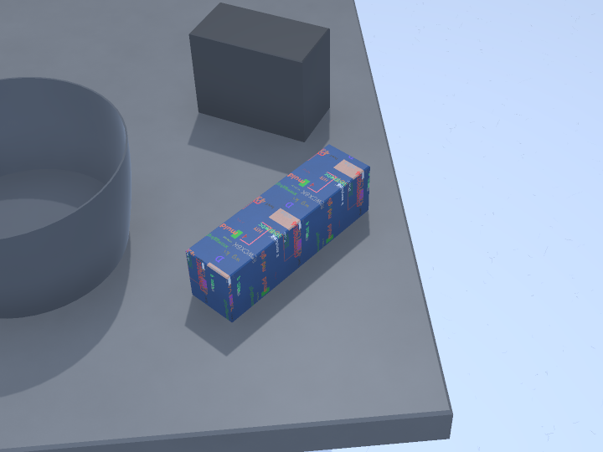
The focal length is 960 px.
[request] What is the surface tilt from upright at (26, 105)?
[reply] 5°
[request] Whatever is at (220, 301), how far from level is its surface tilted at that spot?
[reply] 90°
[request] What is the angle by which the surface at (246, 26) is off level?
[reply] 0°
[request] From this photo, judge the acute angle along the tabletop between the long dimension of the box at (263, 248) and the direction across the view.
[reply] 48°
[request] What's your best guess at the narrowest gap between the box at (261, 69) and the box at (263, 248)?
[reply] 6 cm
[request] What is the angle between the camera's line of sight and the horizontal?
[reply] 44°
